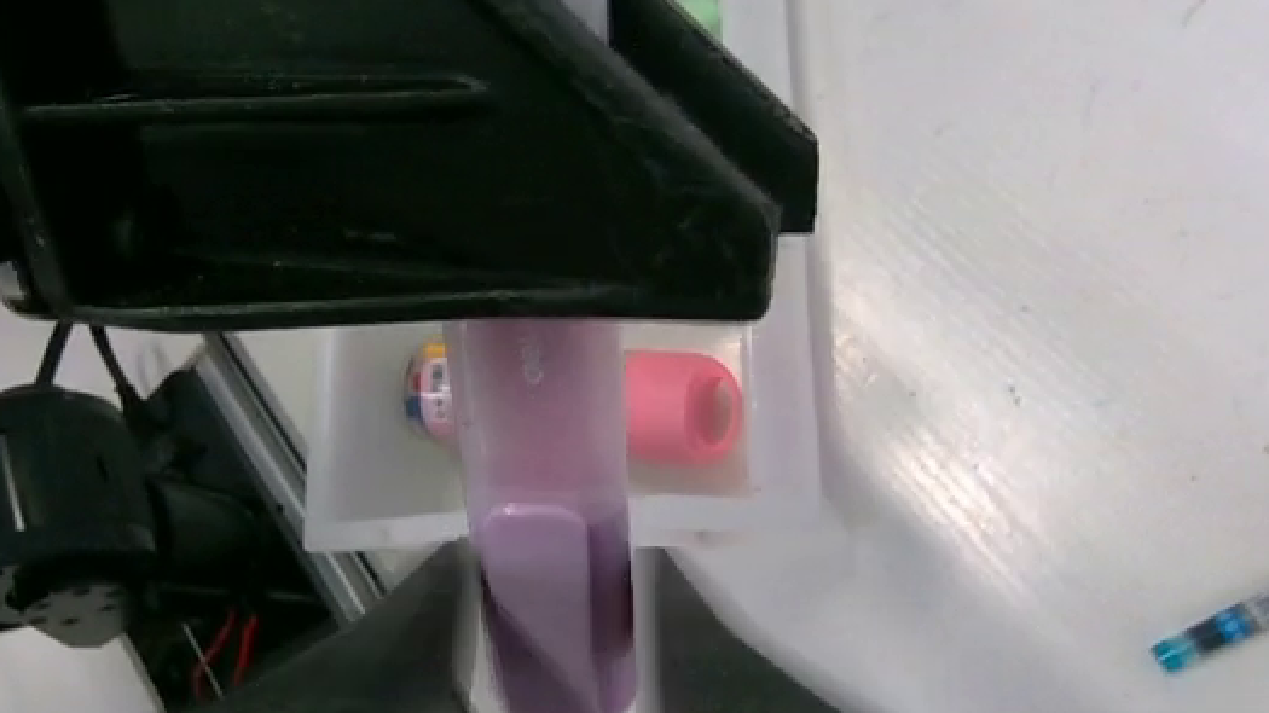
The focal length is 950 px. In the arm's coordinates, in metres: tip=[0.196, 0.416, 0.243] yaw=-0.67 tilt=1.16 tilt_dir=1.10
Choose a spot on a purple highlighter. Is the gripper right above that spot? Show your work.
Purple highlighter: at (537, 383)
Where the gripper would land: (552, 569)
Offset right in the image ≈ 0.012 m
Offset up in the image ≈ 0.020 m
Image right, in the arm's axes = (cos(yaw), sin(yaw)) = (cos(-0.67), sin(-0.67)) = (0.784, -0.621)
Image up, in the arm's axes = (-sin(yaw), cos(yaw)) = (0.621, 0.784)
Move = offset right × image right + offset up × image up = 0.012 × (0.784, -0.621) + 0.020 × (0.621, 0.784) = (0.022, 0.008) m
Goal = tip + move = (0.196, 0.416) + (0.022, 0.008) = (0.218, 0.424) m
Distance to move = √(0.022² + 0.008²) = 0.023 m
Lined up (within 0.02 m)? 0.023 ≥ 0.02, so no
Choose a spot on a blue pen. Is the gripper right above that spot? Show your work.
Blue pen: at (1178, 653)
Where the gripper would land: (552, 569)
Offset right in the image ≈ 0.110 m
Offset up in the image ≈ -0.008 m
Image right, in the arm's axes = (cos(yaw), sin(yaw)) = (cos(-0.67), sin(-0.67)) = (0.784, -0.621)
Image up, in the arm's axes = (-sin(yaw), cos(yaw)) = (0.621, 0.784)
Move = offset right × image right + offset up × image up = 0.110 × (0.784, -0.621) + (-0.008) × (0.621, 0.784) = (0.081, -0.075) m
Goal = tip + move = (0.196, 0.416) + (0.081, -0.075) = (0.277, 0.341) m
Distance to move = √(0.081² + (-0.075)²) = 0.110 m
Lined up (within 0.02 m)? 0.110 ≥ 0.02, so no
